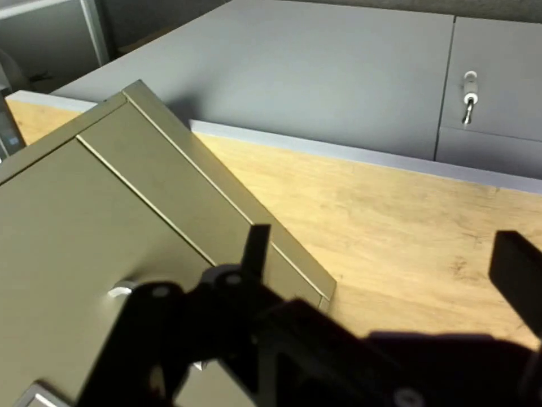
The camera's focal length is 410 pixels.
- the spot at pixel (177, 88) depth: 0.696 meters.
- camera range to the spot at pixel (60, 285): 0.369 meters.
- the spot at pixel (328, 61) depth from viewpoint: 0.785 meters.
